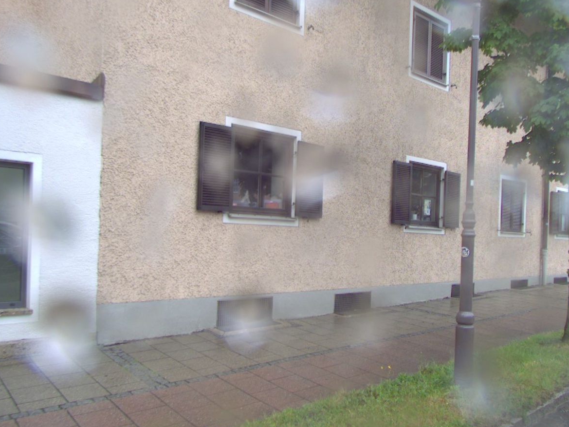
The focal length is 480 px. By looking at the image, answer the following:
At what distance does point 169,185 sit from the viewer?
6.19 m

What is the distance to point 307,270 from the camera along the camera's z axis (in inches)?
303

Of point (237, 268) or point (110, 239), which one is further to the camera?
point (237, 268)

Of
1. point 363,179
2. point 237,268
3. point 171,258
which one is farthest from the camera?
point 363,179

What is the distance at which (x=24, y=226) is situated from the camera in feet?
17.0

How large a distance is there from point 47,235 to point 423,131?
718 cm

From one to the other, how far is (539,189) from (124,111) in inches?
445

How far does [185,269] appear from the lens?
633 cm

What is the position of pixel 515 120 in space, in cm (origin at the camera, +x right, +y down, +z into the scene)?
(295, -114, 634)

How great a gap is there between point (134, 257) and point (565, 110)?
5247mm

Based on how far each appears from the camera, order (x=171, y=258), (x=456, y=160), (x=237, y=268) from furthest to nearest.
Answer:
(x=456, y=160) → (x=237, y=268) → (x=171, y=258)

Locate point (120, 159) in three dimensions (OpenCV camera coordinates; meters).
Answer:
(-1.96, -0.61, 5.76)

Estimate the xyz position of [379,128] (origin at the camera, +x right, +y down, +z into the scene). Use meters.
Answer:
(1.70, -1.45, 8.80)

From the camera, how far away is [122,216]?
577cm

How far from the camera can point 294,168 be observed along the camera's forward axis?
761 centimetres

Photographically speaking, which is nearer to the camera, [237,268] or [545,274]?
[237,268]

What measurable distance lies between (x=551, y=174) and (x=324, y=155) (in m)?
3.28

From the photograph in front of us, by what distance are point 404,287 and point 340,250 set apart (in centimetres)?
191

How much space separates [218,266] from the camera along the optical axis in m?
6.61

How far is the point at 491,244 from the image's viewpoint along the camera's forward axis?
11395 millimetres

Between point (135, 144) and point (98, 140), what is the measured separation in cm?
44

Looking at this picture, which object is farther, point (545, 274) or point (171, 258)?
point (545, 274)

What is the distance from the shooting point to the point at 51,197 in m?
5.30
